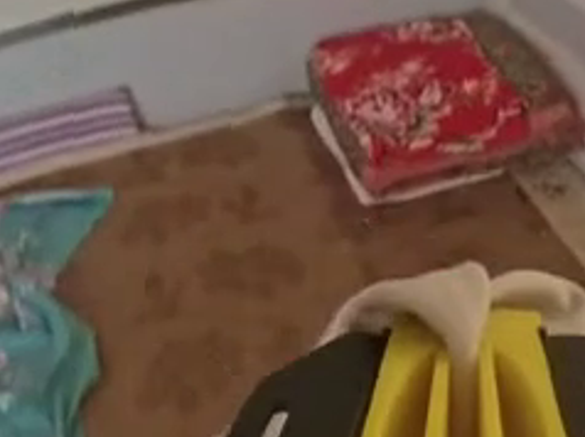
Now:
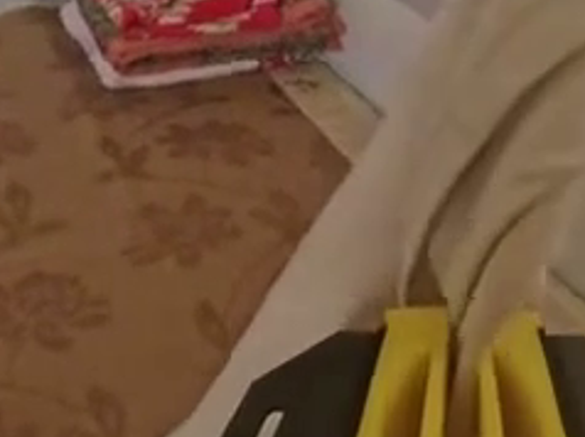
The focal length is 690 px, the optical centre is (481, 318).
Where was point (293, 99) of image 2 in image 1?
[541, 209]
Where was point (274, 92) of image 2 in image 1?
[522, 201]
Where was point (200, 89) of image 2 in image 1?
[452, 202]
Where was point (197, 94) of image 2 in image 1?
[450, 208]
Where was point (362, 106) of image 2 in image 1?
out of view
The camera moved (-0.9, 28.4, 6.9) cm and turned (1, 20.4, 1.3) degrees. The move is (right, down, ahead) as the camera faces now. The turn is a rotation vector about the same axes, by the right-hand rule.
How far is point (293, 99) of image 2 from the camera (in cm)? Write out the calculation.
In image 1: (541, 209)
Lens distortion: too large to triangulate
Depth ~ 154.4 cm
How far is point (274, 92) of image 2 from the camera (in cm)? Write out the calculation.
In image 1: (522, 201)
Lens distortion: too large to triangulate
Depth ~ 154.0 cm
